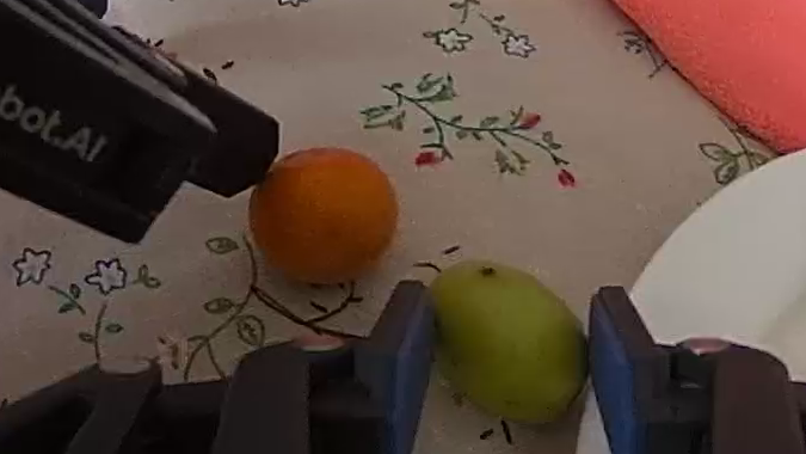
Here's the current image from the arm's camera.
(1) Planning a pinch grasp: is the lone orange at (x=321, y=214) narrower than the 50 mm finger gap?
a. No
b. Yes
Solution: b
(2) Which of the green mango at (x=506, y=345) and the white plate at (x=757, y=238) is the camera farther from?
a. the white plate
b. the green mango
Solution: a
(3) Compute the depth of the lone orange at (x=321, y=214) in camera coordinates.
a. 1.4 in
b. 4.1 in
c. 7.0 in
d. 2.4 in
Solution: c
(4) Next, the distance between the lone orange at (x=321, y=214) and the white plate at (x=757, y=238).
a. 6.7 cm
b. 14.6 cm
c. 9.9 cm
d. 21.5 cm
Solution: c
